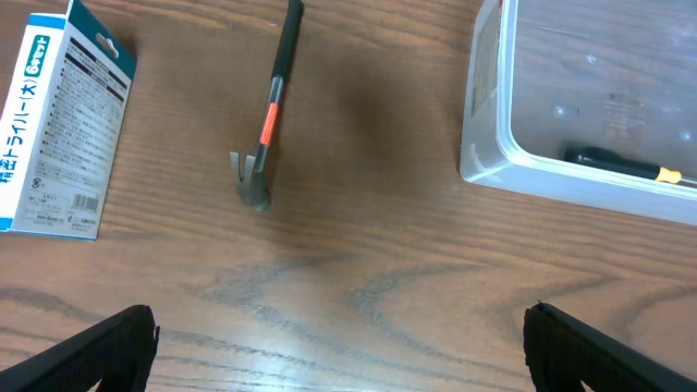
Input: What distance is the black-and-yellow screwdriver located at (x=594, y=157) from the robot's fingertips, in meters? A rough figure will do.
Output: 0.30 meters
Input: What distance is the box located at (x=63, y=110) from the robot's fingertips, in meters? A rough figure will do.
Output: 0.23 meters
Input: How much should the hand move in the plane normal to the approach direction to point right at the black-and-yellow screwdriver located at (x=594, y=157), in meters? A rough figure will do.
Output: right 0.21 meters, down 0.03 meters
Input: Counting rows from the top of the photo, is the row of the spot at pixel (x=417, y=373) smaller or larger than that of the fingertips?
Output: larger
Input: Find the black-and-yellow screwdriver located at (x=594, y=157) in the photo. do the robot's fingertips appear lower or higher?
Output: lower
